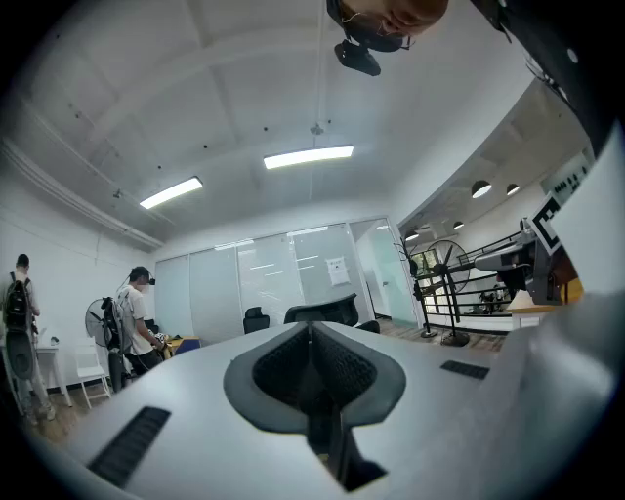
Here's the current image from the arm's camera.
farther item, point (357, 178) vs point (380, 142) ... point (357, 178)
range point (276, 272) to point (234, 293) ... 0.79 m
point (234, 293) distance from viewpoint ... 2.22 m
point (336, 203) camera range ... 2.80 m
